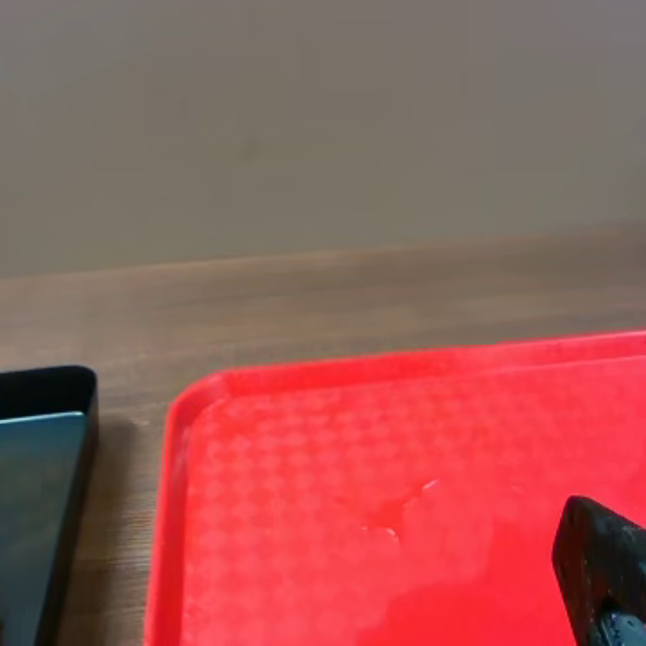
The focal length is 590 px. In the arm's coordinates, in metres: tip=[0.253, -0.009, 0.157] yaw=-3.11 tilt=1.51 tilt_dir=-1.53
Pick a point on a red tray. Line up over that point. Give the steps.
Red tray: at (480, 485)
Spot straight below the gripper: below the picture
Gap right in the picture: about 0.108 m
Gap up in the picture: about 0.169 m
Picture right, in the arm's axes = (cos(yaw), sin(yaw)) = (cos(-3.11), sin(-3.11)) = (-1.000, -0.032)
Picture up, in the arm's axes = (-sin(yaw), cos(yaw)) = (0.032, -1.000)
Move = gap right * picture right + gap up * picture up = 0.108 * (-1.000, -0.032) + 0.169 * (0.032, -1.000) = (-0.103, -0.172) m
New position = tip + move = (0.253, -0.009) + (-0.103, -0.172) = (0.150, -0.181) m
Distance to move = sqrt((-0.103)^2 + (-0.172)^2) = 0.200 m
Lined up before moving (within 0.02 m)? 0.200 >= 0.02, so no
